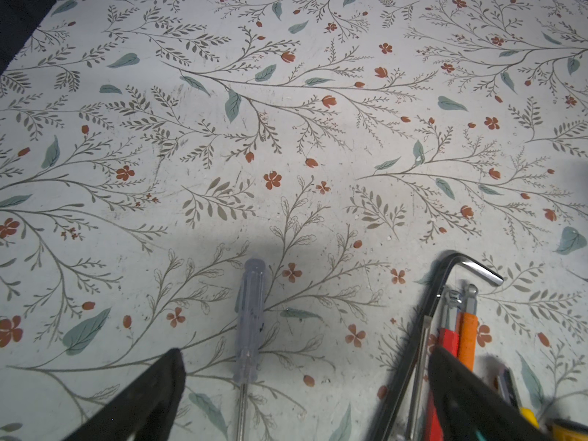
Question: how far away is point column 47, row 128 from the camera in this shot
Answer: 0.240 metres

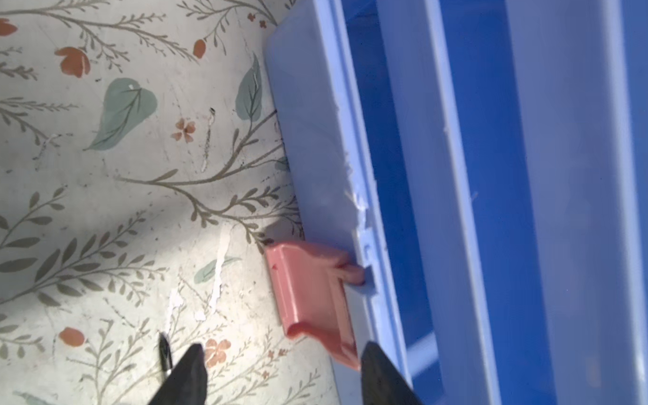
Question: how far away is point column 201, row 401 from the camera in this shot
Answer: 0.089 metres

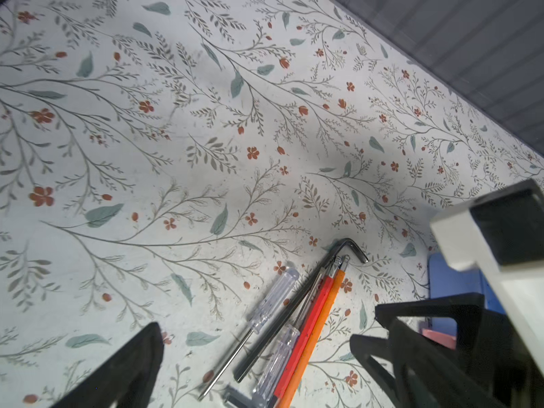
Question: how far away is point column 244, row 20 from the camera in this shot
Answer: 0.335 metres

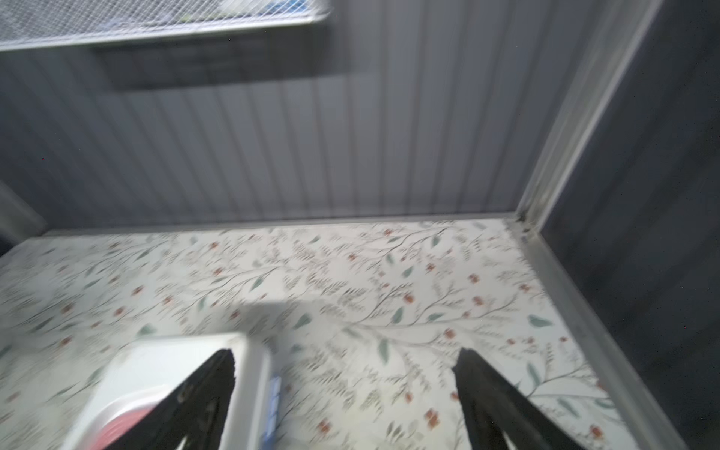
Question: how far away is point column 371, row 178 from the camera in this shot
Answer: 0.526 metres

